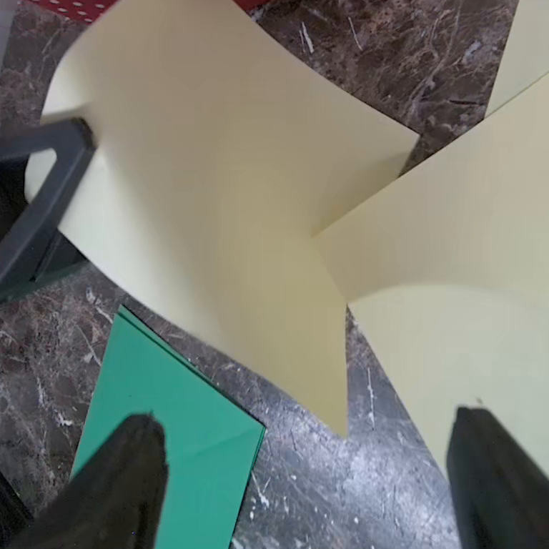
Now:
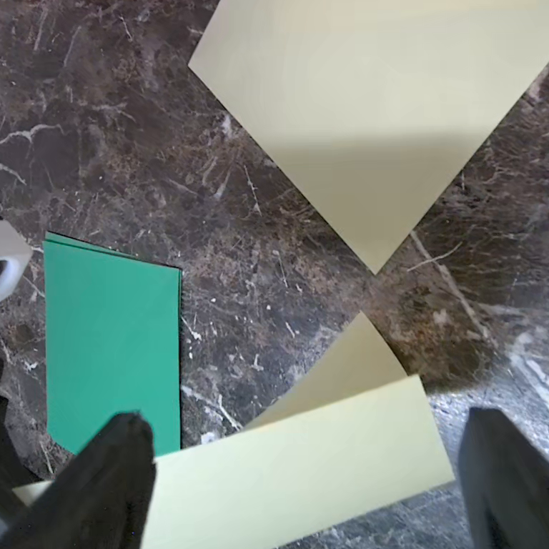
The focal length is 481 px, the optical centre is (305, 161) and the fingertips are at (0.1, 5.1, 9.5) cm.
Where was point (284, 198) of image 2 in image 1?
[405, 425]
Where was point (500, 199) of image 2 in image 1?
out of view
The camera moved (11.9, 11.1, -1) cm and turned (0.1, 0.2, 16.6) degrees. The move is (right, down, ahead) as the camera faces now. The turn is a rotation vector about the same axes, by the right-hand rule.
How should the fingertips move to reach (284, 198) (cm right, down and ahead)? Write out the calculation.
In image 1: (405, 425)
Lens distortion: small
With the camera's turn undone = (405, 425) rotated by (-0.1, -0.2, -16.6) degrees = (475, 386)
Shift in x = 475 - 284 = 191 px
Pixels from centre = 475 - 305 = 170 px
Depth = (focal length * move right - pixels from centre * move ahead) / shift = (481 * 11.9 - 170 * (-1)) / 191 = (5723.9 - (-170)) / 191 = 5893.9 / 191 = 30.9 cm
Right of the camera ≈ -1.3 cm
Down from the camera ≈ 2.2 cm
From the fingertips = (right, down, depth) - fingertips = (-1.3, 2.2, 30.9) - (0.1, 5.1, 9.5) = (-1.4, -2.9, 21.4) cm
Between the fingers? no
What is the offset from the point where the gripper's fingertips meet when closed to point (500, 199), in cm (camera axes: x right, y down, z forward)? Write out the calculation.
In image 1: out of view, so can't triangulate
Depth ≈ 24.3 cm
Right of the camera = (x - centre x) * depth / focal length = (500 - 305) * 24.3 / 481 = 9.9 cm
Down from the camera = (y - centre y) * depth / focal length = (199 - 161) * 24.3 / 481 = 1.9 cm
From the fingertips = (right, down, depth) - fingertips = (9.9, 1.9, 24.3) - (0.1, 5.1, 9.5) = (9.8, -3.2, 14.8) cm
Between the fingers? no
